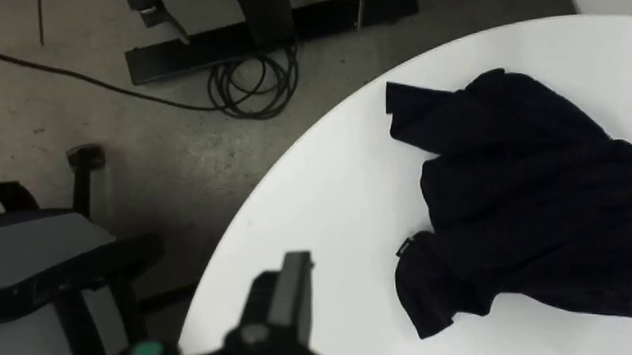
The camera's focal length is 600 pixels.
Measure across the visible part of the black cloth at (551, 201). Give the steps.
Physical size ≈ 22.0 cm
Endpoints: (538, 82), (563, 308)
Size in the image = √((563 - 538)² + (308 - 82)²) = 227 px
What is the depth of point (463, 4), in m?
1.431
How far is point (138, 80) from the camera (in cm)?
137.1
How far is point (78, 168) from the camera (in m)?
1.334
